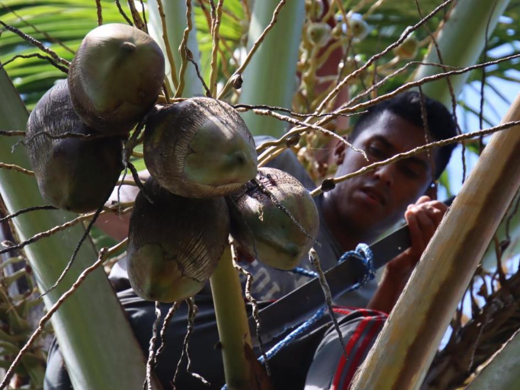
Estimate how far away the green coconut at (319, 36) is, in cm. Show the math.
Edge pixels: (306, 32), (331, 32)
True size ≈ 8.3 cm
Apparent size = 331 - 306 = 25 px
Focal length ≈ 2280 px
Depth = focal length · true size / apparent size = 2280 · 8.3 / 25 = 757.0 cm
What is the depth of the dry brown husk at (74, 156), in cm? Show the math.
Edge pixels: (65, 79), (65, 210)
True size ≈ 21.8 cm
Apparent size = 210 - 79 = 131 px
Depth = focal length · true size / apparent size = 2280 · 21.8 / 131 = 379.4 cm
